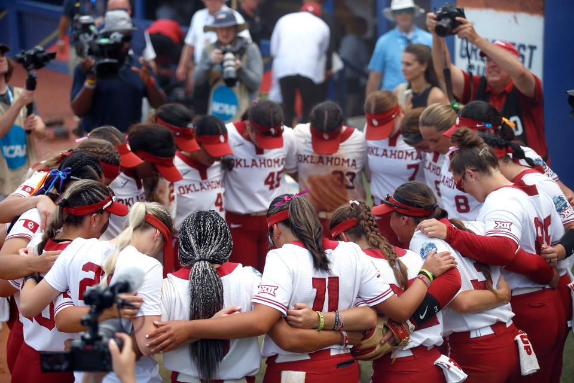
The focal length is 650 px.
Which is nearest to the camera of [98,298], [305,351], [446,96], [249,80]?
[98,298]

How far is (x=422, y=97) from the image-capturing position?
6254 mm

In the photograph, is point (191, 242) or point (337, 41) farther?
point (337, 41)

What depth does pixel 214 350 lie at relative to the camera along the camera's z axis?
2.97m

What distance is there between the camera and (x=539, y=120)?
5418mm

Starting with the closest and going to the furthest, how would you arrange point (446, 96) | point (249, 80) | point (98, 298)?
point (98, 298), point (446, 96), point (249, 80)

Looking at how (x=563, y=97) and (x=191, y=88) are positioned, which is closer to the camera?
(x=563, y=97)

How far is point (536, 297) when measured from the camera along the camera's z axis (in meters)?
3.82

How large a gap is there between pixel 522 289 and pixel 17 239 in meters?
2.88

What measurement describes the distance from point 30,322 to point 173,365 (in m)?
0.81

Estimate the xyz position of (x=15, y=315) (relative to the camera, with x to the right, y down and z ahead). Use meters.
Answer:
(-1.68, 0.77, 4.01)

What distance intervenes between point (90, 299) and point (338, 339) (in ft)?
4.22

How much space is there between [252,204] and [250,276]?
2.32m

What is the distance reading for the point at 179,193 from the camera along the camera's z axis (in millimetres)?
5004

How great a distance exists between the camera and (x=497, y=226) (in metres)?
3.53

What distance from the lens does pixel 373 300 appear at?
3.09 metres

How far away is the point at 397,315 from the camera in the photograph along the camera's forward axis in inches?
122

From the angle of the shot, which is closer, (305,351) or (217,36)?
(305,351)

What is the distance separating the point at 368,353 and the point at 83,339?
151 cm

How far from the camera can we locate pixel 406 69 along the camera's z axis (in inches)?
247

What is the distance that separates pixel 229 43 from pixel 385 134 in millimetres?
3495

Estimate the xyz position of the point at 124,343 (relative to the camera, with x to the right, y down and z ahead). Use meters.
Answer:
(-0.55, 0.52, 2.21)

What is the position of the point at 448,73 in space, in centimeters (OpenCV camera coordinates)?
(143, -104, 570)
